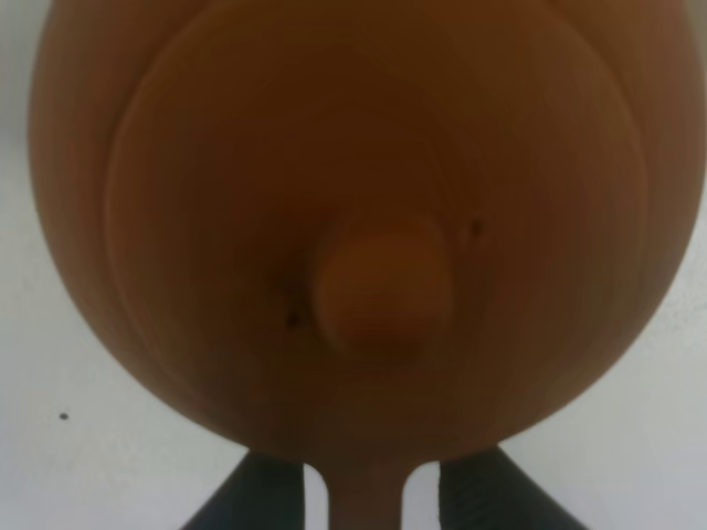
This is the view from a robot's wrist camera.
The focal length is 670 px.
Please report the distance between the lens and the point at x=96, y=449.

19.3 centimetres

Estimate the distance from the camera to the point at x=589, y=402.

16.4 centimetres

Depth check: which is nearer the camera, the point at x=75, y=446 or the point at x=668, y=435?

the point at x=668, y=435

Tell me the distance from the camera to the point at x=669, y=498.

18.1 centimetres

